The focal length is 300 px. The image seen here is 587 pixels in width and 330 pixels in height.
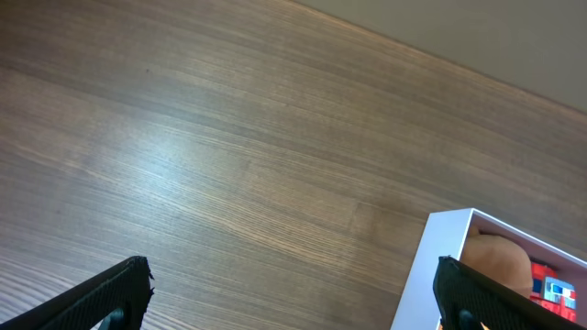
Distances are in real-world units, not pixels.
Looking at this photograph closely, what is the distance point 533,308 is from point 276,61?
0.462 metres

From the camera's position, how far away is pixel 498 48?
455mm

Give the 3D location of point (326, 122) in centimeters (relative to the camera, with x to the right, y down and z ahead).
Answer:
(5.1, -6.6, 45.6)

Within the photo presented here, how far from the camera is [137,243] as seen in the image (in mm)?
386

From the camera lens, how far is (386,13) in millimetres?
468

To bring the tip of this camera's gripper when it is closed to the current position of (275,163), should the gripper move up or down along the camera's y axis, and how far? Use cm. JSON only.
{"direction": "up", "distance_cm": 3.6}

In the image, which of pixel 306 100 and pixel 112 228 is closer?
pixel 112 228

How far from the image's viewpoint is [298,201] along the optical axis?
1.382 ft

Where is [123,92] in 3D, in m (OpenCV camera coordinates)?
(-0.252, -0.108, 0.436)

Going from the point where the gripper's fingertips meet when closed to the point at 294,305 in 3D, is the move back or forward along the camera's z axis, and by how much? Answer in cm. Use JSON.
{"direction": "forward", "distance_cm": 29.1}

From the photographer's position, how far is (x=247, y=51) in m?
0.473

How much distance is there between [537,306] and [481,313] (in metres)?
0.013

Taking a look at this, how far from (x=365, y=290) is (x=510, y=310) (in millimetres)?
367

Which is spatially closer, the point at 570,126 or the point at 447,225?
the point at 447,225

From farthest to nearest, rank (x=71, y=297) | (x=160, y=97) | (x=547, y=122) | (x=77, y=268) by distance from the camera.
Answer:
1. (x=547, y=122)
2. (x=160, y=97)
3. (x=77, y=268)
4. (x=71, y=297)

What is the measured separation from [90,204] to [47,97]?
175 mm

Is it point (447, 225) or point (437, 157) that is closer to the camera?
point (447, 225)

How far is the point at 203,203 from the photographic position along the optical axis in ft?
1.336

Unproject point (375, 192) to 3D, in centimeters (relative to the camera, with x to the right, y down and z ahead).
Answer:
(11.9, 4.0, 43.5)

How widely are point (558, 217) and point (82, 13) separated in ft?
2.644

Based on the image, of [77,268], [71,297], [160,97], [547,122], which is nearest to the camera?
[71,297]

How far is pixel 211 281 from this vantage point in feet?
1.259

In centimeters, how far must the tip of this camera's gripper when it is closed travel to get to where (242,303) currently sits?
32.6

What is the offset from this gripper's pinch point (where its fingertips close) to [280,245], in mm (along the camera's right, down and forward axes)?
(-18, 74, 309)

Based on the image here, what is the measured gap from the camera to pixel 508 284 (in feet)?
1.098

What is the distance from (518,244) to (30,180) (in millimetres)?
650

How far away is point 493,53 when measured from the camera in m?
0.466
